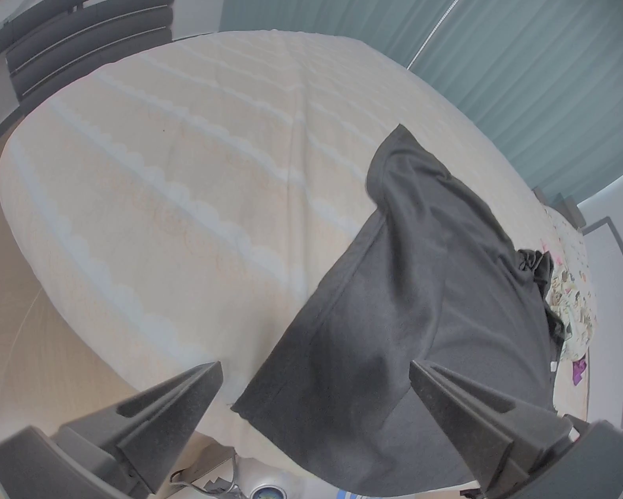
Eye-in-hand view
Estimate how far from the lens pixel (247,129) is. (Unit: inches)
7.2 in
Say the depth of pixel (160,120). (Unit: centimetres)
15.5 cm
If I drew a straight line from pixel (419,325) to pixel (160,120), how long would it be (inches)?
11.7 in
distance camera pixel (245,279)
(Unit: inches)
4.9 in
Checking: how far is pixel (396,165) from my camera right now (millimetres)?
233 mm
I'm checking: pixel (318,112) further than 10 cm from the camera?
yes
